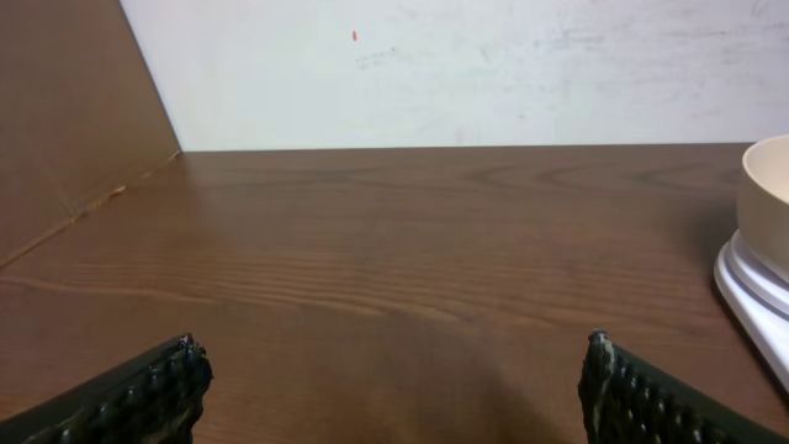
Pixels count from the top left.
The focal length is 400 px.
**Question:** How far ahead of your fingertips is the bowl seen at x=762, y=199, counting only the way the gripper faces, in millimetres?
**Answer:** Estimated 160 millimetres.

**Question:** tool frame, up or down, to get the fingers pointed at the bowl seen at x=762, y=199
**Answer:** Move the gripper down.

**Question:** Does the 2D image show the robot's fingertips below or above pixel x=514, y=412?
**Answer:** In the 2D image, the robot's fingertips are above pixel x=514, y=412.

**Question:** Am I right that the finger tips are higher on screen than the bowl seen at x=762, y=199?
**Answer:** No.

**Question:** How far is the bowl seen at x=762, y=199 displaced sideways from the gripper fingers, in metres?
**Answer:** 0.230 metres right, more or less.

